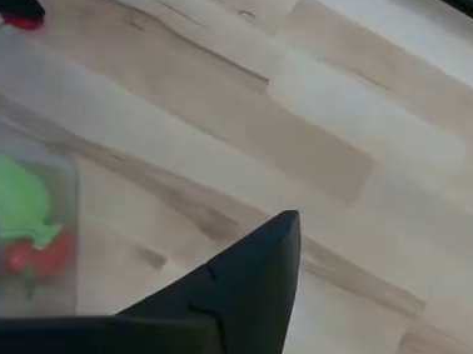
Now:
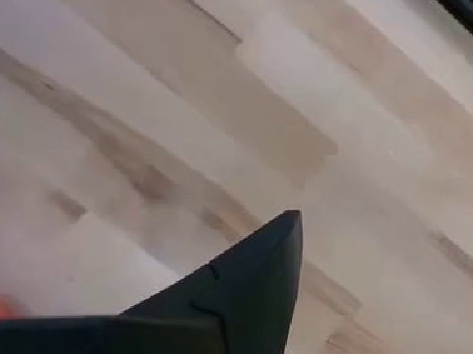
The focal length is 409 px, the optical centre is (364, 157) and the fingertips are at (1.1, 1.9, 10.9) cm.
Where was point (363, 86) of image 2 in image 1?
[388, 98]
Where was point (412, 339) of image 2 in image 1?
out of view
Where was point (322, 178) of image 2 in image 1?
[367, 192]
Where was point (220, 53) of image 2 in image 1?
[254, 97]
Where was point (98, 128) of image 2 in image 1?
[164, 186]
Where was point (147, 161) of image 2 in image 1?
[207, 206]
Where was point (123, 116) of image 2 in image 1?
[182, 171]
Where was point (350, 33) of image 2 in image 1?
[367, 51]
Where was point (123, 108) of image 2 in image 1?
[180, 163]
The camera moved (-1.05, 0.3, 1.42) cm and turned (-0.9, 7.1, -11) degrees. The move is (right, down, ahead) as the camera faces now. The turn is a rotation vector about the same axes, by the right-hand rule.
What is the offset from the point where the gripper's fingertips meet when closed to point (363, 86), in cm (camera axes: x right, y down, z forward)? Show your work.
In image 1: (388, 98)
Lens distortion: small
Corrected for the turn = (388, 98) rotated by (0.9, -7.1, 11) degrees = (349, 92)
Parallax in x = 349 − 363 = -14 px
Pixels from centre = 349 − 364 = -15 px
Depth = (focal length × move right − pixels from centre × move ahead) / parallax = (409 × (-1.05) − (-15) × 1.42) / (-14) = (-429.45 − (-21.3)) / (-14) = -408.15 / (-14) = 29.2 cm
Right of the camera = (x − centre x) × depth / focal length = (363 − 364) × 29.2 / 409 = -0.1 cm
Down from the camera = (y − centre y) × depth / focal length = (86 − 157) × 29.2 / 409 = -5.1 cm
Offset = (right, down, depth) − fingertips = (-0.1, -5.1, 29.2) − (1.1, 1.9, 10.9) = (-1.2, -7.0, 18.3) cm
Is that point where the fingertips would close? no
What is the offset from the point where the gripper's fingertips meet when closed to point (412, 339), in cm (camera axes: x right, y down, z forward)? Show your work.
In image 1: out of view, so can't triangulate
Depth ≈ 29.1 cm
Right of the camera ≈ 3.5 cm
Down from the camera ≈ 13.1 cm
Offset = (right, down, depth) − fingertips = (3.5, 13.1, 29.1) − (1.1, 1.9, 10.9) = (2.4, 11.2, 18.2) cm
Is that point where the fingertips would close? no
